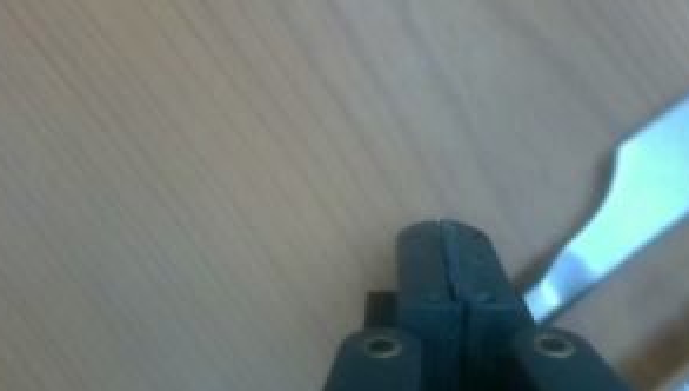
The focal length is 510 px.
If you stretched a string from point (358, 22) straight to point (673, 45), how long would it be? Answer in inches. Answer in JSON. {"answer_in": 3}
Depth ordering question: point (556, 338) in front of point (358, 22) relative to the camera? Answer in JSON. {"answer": true}
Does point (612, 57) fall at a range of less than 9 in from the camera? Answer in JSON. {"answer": true}
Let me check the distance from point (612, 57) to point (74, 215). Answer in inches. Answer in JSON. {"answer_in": 5}
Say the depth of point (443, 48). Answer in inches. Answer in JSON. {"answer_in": 5}
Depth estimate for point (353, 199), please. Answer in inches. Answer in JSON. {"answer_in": 5}
